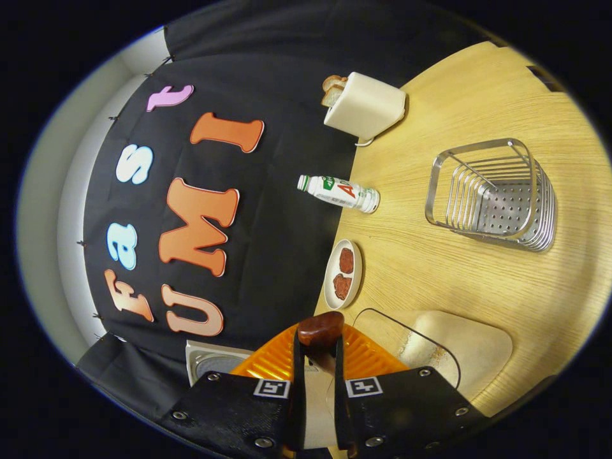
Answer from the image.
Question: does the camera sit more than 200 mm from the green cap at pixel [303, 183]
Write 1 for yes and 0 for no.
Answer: 1

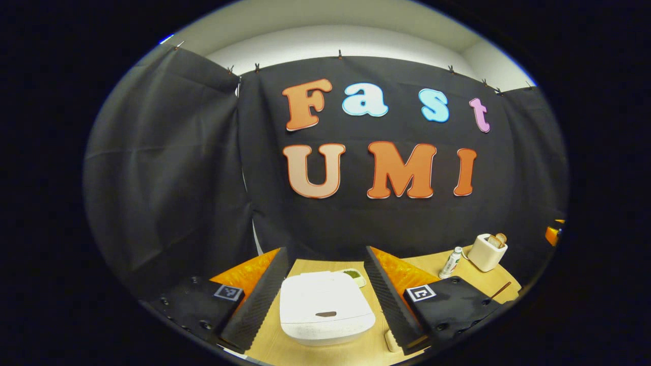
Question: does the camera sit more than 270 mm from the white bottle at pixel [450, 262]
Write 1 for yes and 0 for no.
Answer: 1

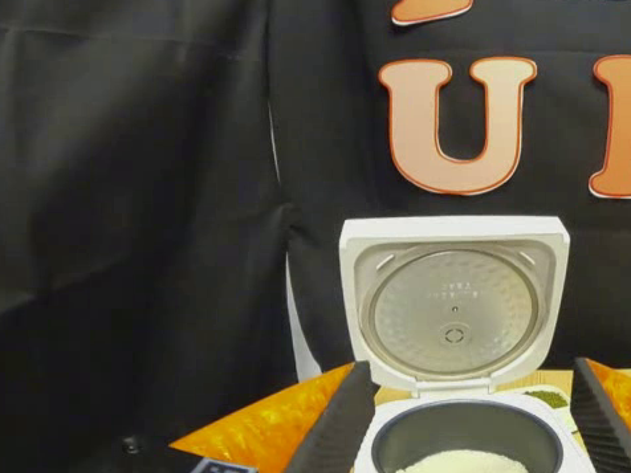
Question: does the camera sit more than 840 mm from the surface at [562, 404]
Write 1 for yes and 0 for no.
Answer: 0

